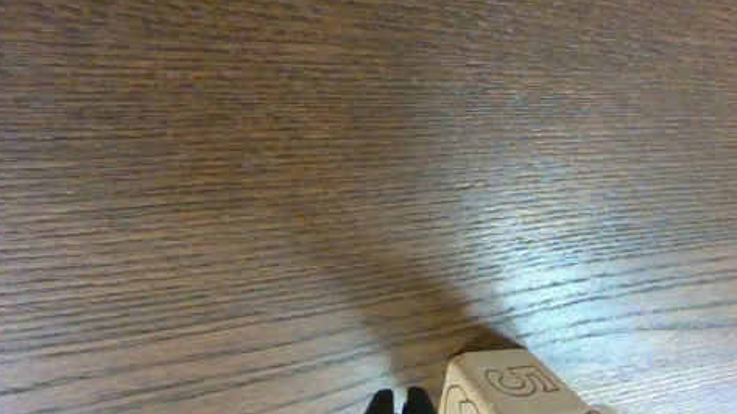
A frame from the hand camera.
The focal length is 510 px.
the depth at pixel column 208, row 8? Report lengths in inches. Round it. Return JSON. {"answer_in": 4}
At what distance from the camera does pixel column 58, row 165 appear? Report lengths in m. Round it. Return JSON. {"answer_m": 0.10}
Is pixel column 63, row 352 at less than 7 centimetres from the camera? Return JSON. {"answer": false}
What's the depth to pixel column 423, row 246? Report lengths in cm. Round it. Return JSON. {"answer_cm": 13}
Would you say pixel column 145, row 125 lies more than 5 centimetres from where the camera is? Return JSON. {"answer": true}
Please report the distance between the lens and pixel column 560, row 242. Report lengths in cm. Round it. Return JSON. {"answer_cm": 15}
